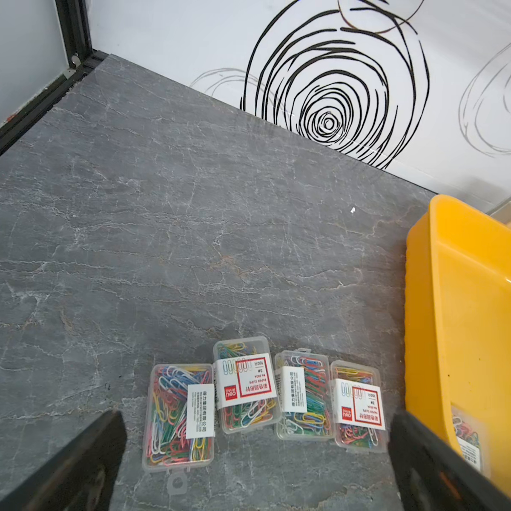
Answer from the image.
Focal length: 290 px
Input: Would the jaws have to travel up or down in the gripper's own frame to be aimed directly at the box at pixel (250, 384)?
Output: Down.
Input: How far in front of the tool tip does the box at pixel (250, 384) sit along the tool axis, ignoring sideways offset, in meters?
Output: 0.110 meters.
